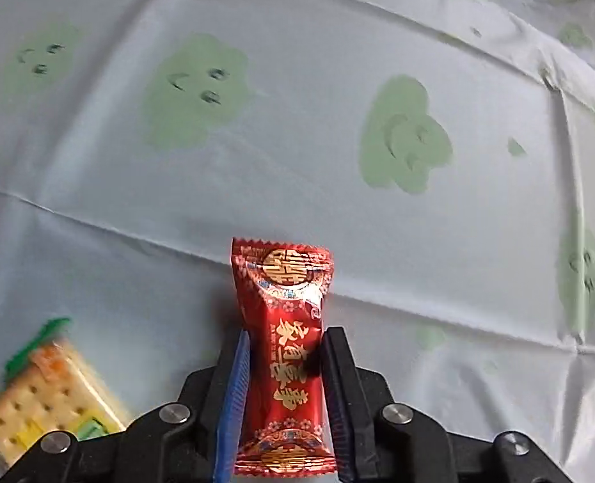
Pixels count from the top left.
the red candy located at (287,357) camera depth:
0.109 metres
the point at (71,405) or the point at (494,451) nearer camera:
The point at (494,451)
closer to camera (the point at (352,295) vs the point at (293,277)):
The point at (293,277)
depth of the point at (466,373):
0.146 metres
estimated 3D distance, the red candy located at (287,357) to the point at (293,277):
0.025 metres
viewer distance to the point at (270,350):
0.109 metres
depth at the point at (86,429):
0.101 metres
